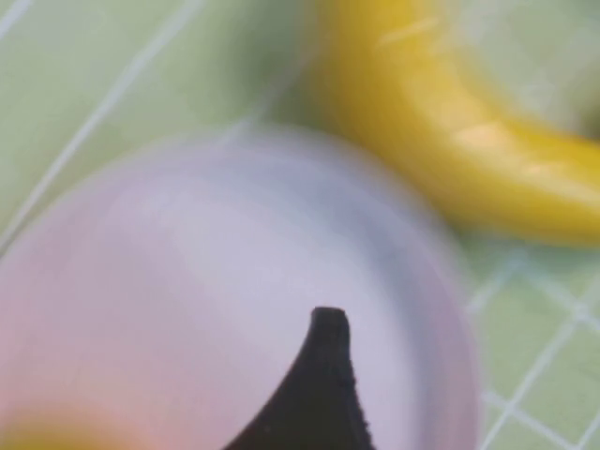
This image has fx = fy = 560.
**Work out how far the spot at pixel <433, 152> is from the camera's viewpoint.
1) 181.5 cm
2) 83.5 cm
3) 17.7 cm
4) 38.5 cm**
3) 17.7 cm

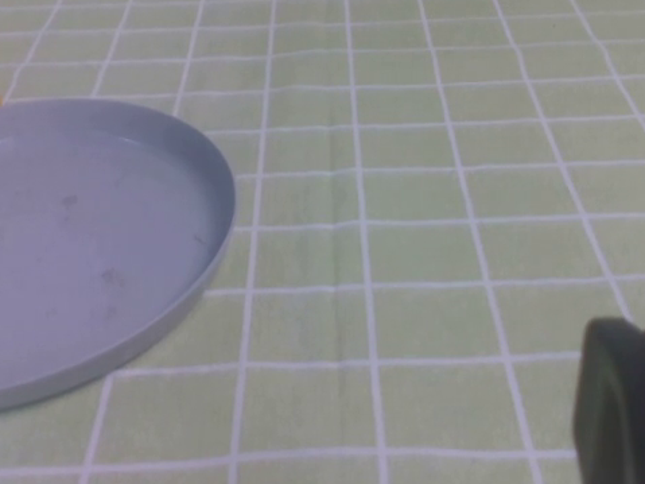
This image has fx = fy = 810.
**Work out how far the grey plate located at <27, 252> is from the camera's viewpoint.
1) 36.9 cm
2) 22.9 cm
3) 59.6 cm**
1) 36.9 cm

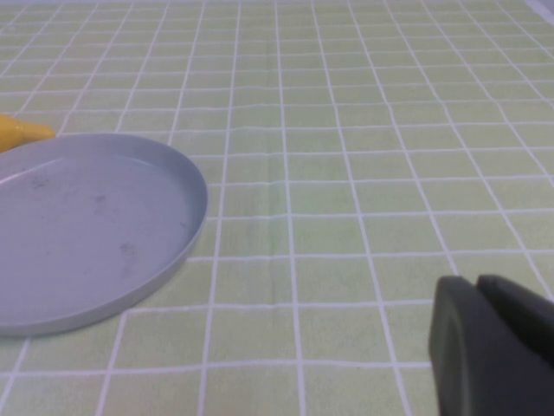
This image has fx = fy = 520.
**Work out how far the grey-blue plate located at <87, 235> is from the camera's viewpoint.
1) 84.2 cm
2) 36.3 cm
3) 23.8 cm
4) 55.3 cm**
2) 36.3 cm

